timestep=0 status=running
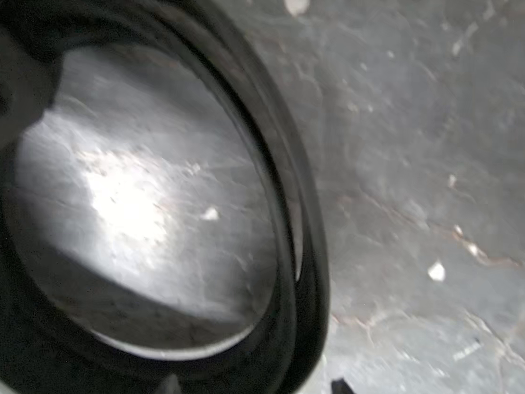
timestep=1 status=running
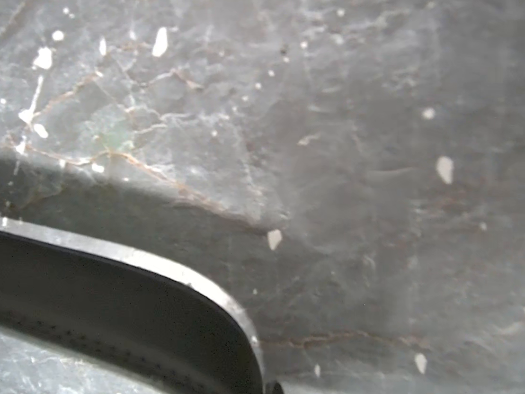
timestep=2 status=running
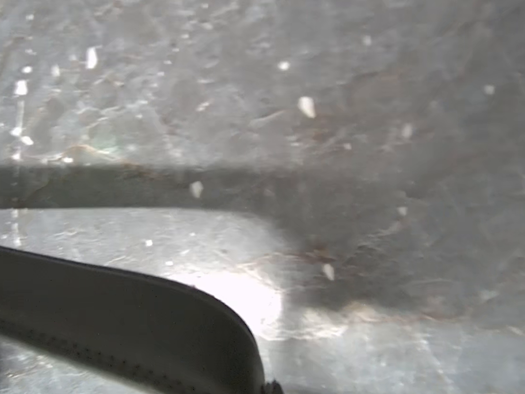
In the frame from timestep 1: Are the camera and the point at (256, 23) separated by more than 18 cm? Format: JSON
{"estimate": false}
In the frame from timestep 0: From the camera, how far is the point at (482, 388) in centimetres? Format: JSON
{"estimate_cm": 15.3}
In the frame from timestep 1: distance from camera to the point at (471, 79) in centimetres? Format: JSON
{"estimate_cm": 8.2}
